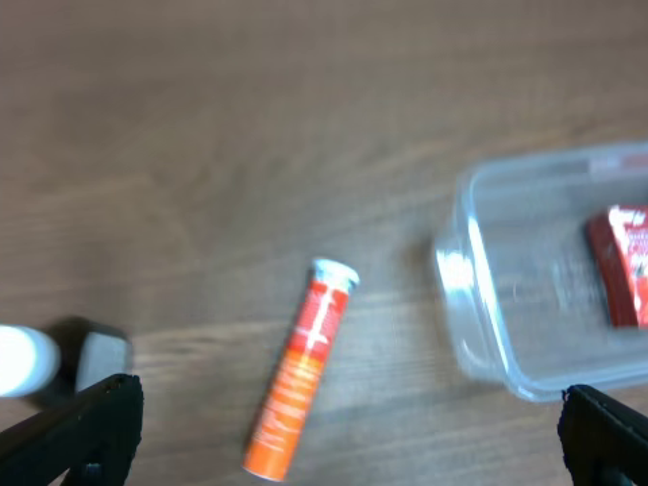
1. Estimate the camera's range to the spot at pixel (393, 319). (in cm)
Estimated at 30.9 cm.
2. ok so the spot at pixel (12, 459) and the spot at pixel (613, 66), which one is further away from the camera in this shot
The spot at pixel (613, 66) is deeper.
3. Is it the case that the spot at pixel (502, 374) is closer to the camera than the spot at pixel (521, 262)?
yes
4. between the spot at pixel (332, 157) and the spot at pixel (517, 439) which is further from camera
The spot at pixel (332, 157) is deeper.
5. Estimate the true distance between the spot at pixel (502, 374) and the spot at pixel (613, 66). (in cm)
Just about 33.4 cm.
